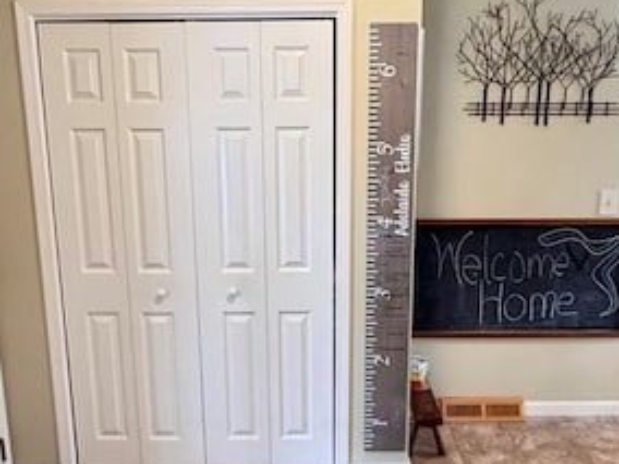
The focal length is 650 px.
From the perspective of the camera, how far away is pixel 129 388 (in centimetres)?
297

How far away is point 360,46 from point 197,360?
1531 millimetres

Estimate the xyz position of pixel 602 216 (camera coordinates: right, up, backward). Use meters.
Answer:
(1.58, 0.08, -3.52)

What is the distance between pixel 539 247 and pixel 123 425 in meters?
2.35

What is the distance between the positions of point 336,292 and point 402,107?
0.83 meters

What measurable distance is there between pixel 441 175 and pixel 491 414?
54.5 inches

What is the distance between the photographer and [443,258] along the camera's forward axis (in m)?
3.57

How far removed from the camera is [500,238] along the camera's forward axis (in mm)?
3553

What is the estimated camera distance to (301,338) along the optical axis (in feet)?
9.55

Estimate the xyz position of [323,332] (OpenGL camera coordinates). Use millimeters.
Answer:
(64, -452, -2896)

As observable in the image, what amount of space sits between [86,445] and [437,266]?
2.01 meters

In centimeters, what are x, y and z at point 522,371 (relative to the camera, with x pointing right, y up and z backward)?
(121, -80, -367)

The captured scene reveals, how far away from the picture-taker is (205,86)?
2.73 metres

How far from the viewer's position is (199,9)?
267 centimetres

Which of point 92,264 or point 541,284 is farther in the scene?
point 541,284

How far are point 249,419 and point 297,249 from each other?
0.84 m

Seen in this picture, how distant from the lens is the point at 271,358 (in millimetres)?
2932

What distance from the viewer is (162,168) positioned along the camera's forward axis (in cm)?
279

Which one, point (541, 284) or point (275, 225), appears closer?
point (275, 225)

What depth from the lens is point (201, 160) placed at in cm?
278
